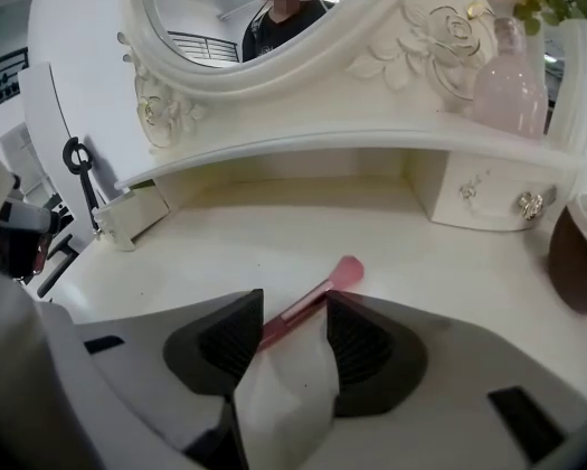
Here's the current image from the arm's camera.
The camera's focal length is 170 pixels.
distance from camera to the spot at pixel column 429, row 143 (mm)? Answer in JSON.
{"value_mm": 81}
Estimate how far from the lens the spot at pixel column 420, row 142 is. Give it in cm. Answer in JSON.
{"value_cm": 8.3}
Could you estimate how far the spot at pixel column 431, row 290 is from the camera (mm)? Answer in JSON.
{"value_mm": 101}
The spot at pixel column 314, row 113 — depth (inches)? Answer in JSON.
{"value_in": 7.4}
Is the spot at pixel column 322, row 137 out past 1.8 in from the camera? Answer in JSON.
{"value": true}
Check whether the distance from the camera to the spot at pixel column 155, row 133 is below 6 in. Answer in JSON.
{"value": false}
